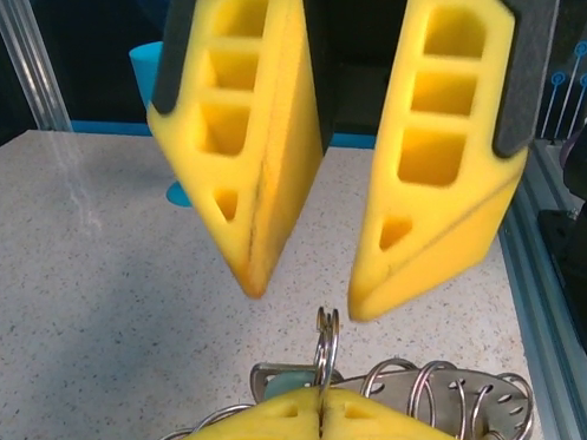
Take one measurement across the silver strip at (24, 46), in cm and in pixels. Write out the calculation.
Physical size ~ 5.2 cm
Endpoints: (9, 53), (42, 40)
Size in the image = sqrt((42 - 9)**2 + (53 - 40)**2) = 35 px
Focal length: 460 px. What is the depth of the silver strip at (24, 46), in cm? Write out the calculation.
Depth = focal length * physical size / size in the image = 460 * 5.2 / 35 = 68.3 cm
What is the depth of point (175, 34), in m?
0.091
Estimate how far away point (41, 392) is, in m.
0.333
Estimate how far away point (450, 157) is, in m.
0.082
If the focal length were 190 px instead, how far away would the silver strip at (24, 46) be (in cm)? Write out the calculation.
Depth = focal length * physical size / size in the image = 190 * 5.2 / 35 = 28.2 cm
